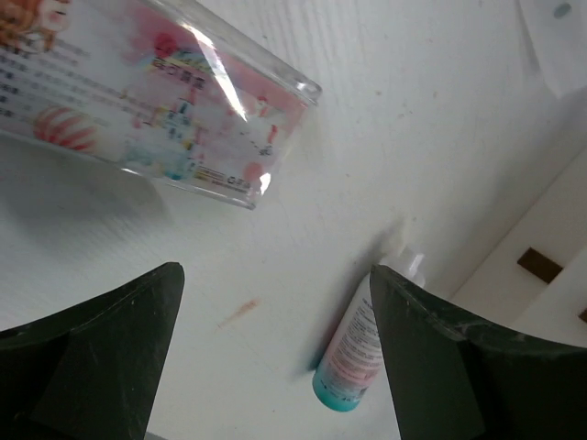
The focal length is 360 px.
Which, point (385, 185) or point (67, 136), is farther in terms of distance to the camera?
point (385, 185)

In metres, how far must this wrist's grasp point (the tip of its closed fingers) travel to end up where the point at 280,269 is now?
0.078

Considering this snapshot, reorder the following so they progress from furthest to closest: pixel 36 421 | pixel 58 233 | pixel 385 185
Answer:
pixel 385 185 > pixel 58 233 > pixel 36 421

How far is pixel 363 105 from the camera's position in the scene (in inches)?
7.22

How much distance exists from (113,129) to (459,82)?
7.42 inches

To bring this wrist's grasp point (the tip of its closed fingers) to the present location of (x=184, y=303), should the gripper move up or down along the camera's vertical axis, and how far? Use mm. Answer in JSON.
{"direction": "down", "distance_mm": 28}

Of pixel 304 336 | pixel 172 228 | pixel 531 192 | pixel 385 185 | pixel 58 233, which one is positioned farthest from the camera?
pixel 531 192

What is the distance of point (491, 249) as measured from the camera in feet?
1.245

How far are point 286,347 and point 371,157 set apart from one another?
0.165m

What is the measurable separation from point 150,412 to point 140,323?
3.0 cm

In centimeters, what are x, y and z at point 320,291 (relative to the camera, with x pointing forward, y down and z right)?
(26.3, 4.9, 2.5)

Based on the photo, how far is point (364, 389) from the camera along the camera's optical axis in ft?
0.966

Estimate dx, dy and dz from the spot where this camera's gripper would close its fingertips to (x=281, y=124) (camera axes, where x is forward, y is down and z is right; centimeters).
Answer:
(0.1, -5.8, 0.3)

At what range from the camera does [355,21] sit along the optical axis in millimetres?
154

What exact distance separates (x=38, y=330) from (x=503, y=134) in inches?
11.73

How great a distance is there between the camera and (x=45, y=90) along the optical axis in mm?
104

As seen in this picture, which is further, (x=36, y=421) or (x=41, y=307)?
(x=41, y=307)

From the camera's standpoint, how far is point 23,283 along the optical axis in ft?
0.489

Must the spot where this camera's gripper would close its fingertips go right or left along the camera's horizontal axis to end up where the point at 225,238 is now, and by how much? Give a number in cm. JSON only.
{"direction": "left", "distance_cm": 2.7}

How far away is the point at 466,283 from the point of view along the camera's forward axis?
1.252 ft

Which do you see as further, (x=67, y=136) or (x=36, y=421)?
(x=67, y=136)

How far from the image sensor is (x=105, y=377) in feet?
0.270

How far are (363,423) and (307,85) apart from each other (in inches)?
20.60

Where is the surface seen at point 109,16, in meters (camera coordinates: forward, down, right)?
(0.101, -0.059, -0.050)

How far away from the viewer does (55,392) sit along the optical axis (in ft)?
0.215

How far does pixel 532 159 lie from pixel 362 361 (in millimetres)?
227

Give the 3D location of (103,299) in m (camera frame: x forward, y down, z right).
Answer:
(0.096, 0.020, -0.049)
